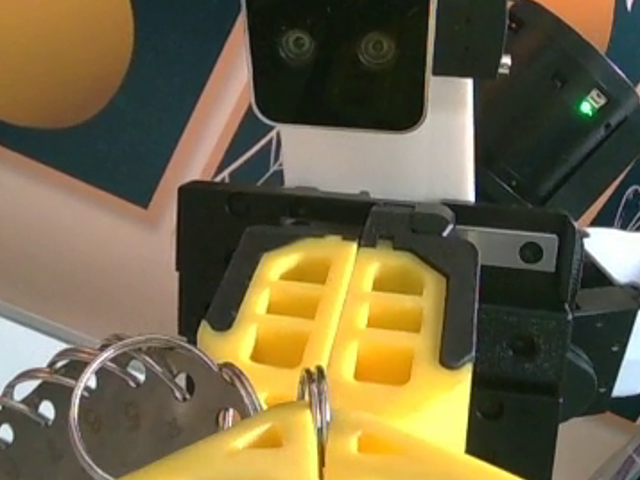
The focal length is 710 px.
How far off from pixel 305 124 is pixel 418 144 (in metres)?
0.03

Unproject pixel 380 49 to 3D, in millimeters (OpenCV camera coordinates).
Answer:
(14, -43, 158)

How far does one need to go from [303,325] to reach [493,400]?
0.07 meters

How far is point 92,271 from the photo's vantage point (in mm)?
699

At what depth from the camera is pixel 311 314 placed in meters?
0.14

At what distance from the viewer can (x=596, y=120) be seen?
0.23 m

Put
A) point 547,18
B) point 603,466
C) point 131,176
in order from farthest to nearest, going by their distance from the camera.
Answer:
point 603,466 > point 131,176 > point 547,18

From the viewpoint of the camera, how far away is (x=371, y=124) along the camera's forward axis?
0.17 meters

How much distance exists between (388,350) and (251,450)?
0.05 metres

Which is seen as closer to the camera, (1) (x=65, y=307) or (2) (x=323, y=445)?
(2) (x=323, y=445)

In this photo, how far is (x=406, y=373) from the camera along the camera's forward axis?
0.13 meters

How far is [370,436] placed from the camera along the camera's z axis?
8.4 centimetres

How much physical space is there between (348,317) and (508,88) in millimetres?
129

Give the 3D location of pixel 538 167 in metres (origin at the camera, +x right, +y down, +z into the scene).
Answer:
(0.073, -0.024, 0.237)

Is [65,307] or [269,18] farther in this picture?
[65,307]

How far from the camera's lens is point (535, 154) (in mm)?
235

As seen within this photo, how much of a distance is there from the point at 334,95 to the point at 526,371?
84 millimetres

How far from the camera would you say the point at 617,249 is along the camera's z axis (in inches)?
12.58

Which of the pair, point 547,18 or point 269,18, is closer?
point 269,18

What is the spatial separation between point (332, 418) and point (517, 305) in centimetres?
10.8

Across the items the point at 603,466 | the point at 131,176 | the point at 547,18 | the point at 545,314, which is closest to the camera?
the point at 545,314

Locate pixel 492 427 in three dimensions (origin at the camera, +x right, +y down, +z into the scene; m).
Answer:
(0.043, 0.047, 0.183)

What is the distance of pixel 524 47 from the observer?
0.757 feet
